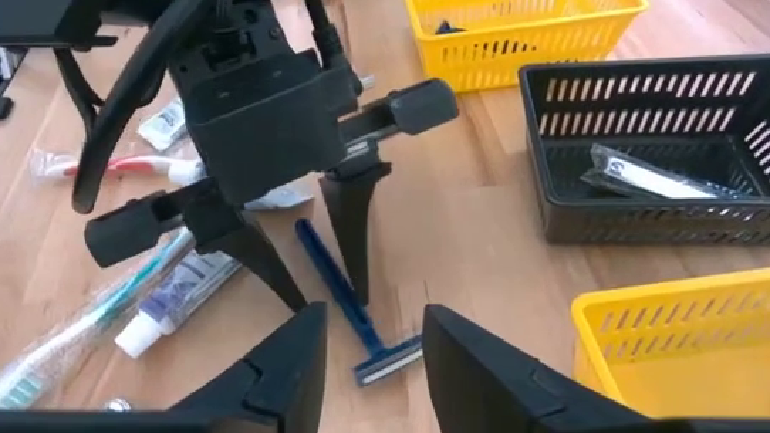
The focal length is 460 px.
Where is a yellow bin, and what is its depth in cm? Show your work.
Pixel: (519, 29)
Edge pixels: (415, 39), (620, 39)
Apparent size = 620 - 415 = 205 px
Real size ≈ 14.3 cm
Distance = focal length × real size / apparent size = 460 × 14.3 / 205 = 32.1 cm
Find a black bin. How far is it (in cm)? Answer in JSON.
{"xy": [685, 152], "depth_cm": 29.6}
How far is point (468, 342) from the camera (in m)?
0.082
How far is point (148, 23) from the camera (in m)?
0.167
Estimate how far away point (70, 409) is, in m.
0.245
